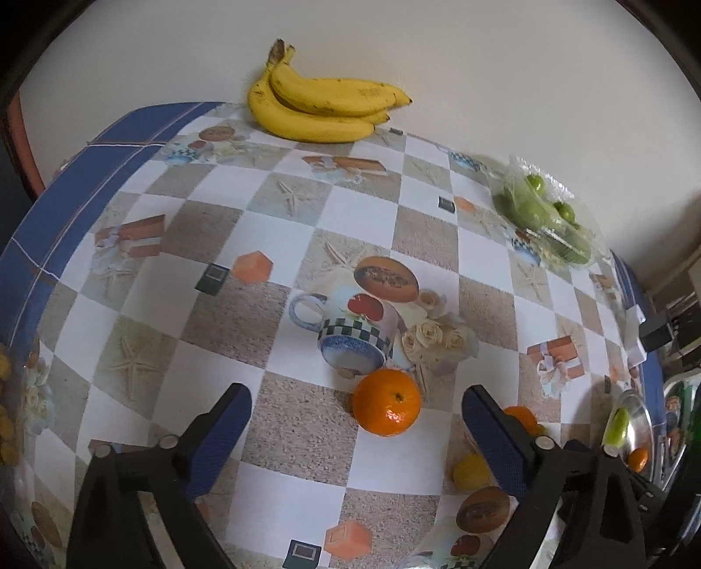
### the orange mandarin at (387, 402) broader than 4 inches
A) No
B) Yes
A

